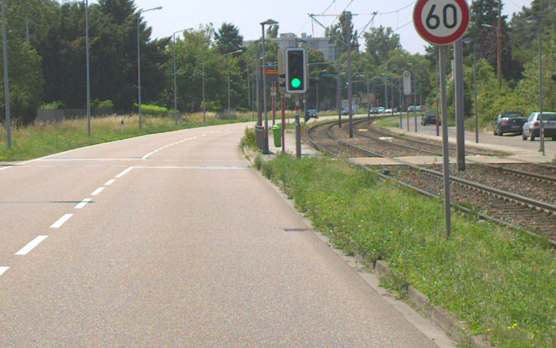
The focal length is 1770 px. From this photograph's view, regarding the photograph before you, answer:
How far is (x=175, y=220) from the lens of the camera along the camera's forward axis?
78.2ft

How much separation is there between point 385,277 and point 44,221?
27.6 ft

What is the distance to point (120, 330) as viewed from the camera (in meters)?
11.8

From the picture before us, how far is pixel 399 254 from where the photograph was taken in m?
16.8

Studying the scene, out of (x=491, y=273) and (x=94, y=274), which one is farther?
(x=94, y=274)

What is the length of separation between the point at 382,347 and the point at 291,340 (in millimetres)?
683

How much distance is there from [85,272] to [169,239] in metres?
4.31

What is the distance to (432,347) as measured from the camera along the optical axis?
36.8 ft

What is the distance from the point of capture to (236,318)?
12618 millimetres

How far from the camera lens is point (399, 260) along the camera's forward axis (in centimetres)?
1619

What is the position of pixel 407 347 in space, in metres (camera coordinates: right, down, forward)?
(0.81, 1.07, 11.09)

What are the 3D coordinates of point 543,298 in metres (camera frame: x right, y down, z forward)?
(1.75, 0.81, 11.70)

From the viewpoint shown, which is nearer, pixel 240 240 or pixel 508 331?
pixel 508 331

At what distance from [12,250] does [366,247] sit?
3737mm

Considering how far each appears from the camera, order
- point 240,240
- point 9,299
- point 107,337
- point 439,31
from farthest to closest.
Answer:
1. point 240,240
2. point 439,31
3. point 9,299
4. point 107,337

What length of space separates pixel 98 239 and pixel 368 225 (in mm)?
3094

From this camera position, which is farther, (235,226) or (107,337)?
(235,226)

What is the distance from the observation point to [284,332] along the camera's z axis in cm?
1191

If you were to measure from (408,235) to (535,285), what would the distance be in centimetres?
435

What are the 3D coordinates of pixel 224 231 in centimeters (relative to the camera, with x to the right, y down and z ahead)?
(-66, 71, 2187)

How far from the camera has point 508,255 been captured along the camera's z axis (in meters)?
16.0

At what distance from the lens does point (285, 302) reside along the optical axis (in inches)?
543

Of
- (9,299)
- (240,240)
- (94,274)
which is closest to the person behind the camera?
(9,299)
